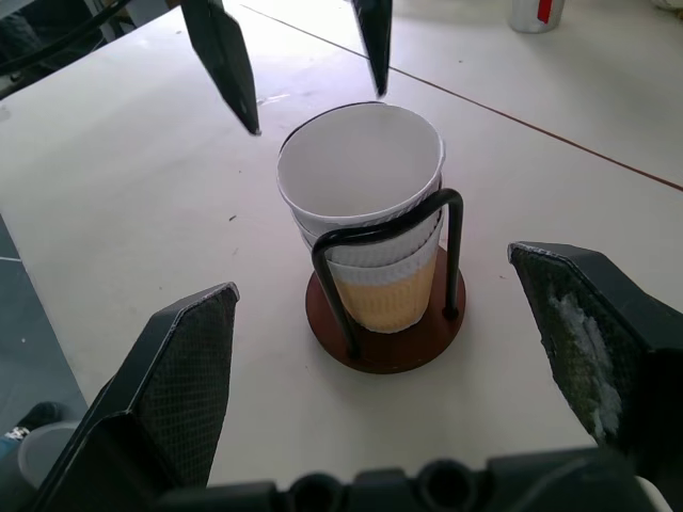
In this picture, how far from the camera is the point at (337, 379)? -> About 24.2 cm from the camera.
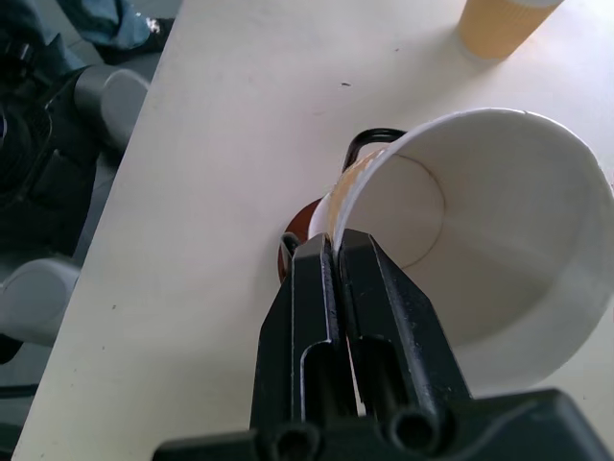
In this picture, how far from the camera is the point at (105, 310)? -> About 25.2 cm from the camera.
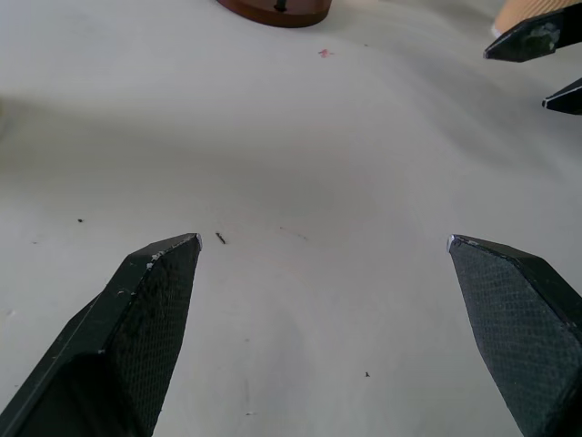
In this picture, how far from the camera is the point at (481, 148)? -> About 23.3 cm from the camera.
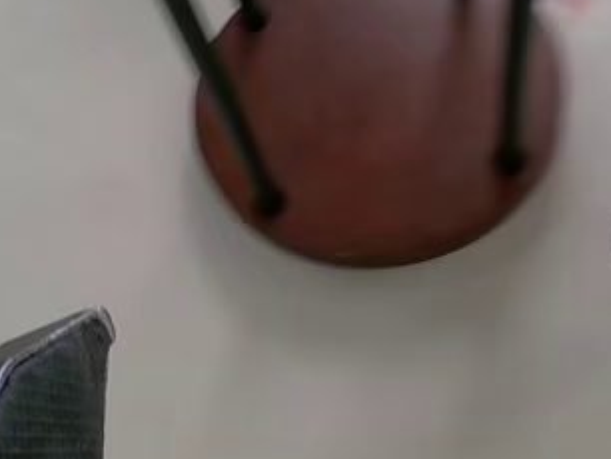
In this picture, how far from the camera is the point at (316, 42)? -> About 23.1 cm from the camera.
